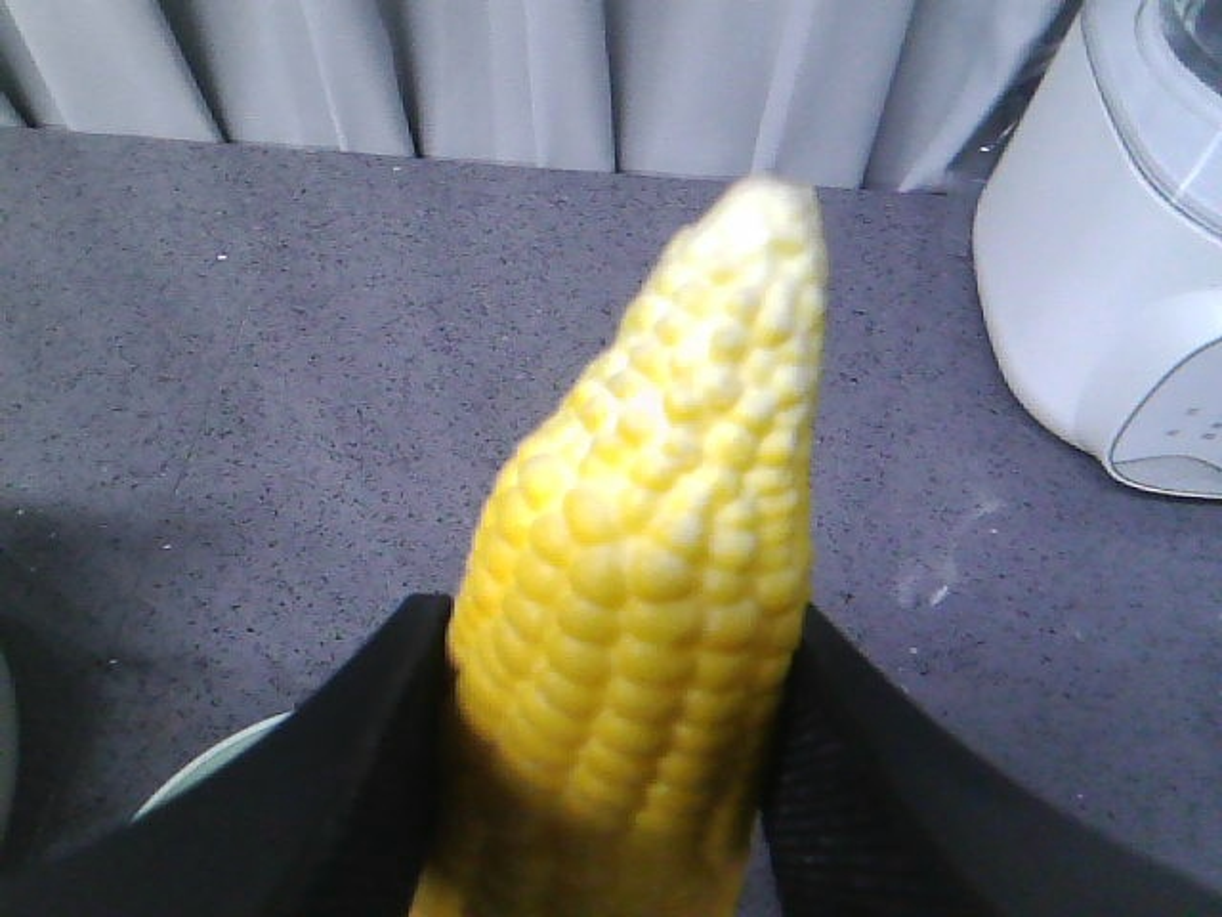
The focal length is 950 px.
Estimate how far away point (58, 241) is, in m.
0.574
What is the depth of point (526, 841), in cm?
10.4
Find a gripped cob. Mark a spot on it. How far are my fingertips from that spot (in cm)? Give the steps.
Where the fingertips would meet: pixel (609, 664), depth ≈ 12.0 cm
Gripped cob: pixel (634, 593), depth ≈ 9.5 cm
Forward = object depth - fingertip depth = 9.5 - 12.0 = -2.5 cm
Right of the fingertips ≈ 0.3 cm
Down from the fingertips ≈ -1.3 cm
Straight-line distance = sqrt(forward^2 + right^2 + down^2) = sqrt((-2.5)^2 + 0.3^2 + (-1.3)^2) = 2.8 cm
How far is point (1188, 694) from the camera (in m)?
0.425
